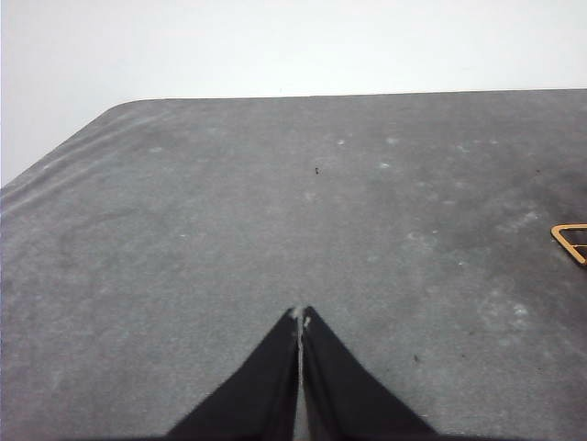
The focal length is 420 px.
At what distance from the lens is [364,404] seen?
74mm

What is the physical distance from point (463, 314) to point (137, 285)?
0.239m

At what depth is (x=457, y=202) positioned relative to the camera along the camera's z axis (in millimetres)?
401

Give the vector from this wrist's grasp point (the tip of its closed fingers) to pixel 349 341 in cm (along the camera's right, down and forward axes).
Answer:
(3.1, 4.7, 14.3)

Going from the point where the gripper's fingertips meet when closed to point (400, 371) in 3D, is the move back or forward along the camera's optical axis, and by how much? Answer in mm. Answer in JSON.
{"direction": "forward", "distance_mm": 123}

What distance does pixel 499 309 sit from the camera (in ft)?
0.932

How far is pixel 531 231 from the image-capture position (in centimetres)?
35.6

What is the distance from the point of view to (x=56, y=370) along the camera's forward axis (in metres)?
0.259

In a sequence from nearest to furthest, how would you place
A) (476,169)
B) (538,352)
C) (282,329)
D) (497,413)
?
(282,329), (497,413), (538,352), (476,169)

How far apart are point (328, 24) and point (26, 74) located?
521 mm

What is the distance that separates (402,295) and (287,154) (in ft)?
0.883

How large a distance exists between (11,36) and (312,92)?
503 millimetres

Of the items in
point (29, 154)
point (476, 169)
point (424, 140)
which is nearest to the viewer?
point (476, 169)

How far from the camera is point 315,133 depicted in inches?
22.31

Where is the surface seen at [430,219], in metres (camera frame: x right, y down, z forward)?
(0.118, -0.002, 0.379)

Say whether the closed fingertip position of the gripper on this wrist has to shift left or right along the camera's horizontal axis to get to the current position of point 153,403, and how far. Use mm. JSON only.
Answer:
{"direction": "left", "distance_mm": 84}

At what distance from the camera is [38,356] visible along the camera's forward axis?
26.9 centimetres

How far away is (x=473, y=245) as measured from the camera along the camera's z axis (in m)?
0.343

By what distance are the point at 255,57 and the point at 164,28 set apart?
5.86 inches

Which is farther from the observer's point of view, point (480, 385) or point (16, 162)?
point (16, 162)

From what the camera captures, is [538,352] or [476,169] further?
[476,169]

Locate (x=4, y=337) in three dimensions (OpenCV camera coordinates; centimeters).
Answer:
(-20.1, 7.9, 28.3)

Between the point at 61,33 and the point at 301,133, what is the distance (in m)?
0.444

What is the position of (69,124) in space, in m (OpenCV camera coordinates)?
(-0.418, -0.175, 0.758)

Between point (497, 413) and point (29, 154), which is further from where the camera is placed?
point (29, 154)

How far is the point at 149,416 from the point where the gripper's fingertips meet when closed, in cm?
15.6

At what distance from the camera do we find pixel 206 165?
1.630 feet
